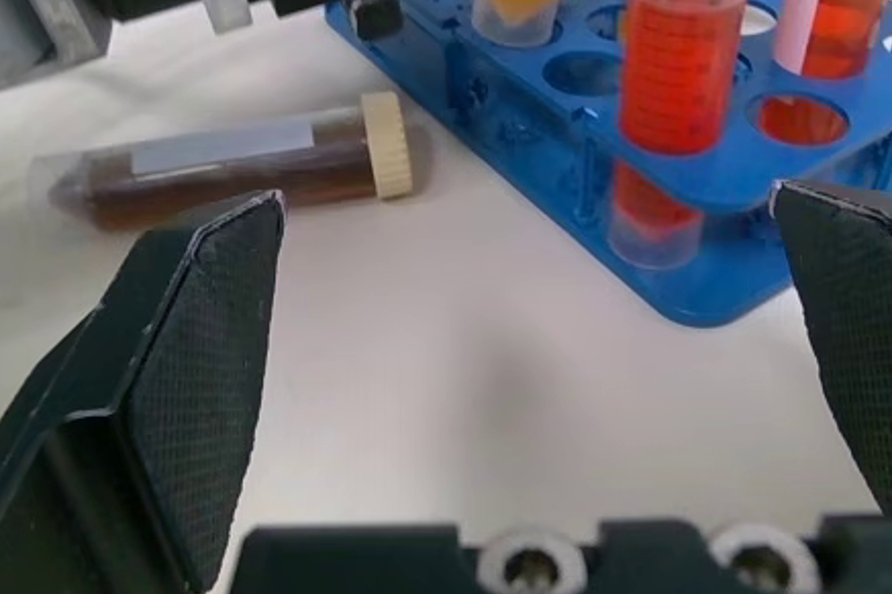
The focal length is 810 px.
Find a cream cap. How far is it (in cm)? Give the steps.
Position in the image: (388, 145)
Edges: (378, 94), (398, 196)
Size in pixels = √((398 - 378)² + (196 - 94)²) = 104 px
Physical size ≈ 3.4 cm
Distance from the camera = focal length · physical size / size in pixels = 810 · 3.4 / 104 = 26.5 cm
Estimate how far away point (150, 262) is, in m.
0.075
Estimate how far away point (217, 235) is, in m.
0.082
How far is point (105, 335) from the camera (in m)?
0.067
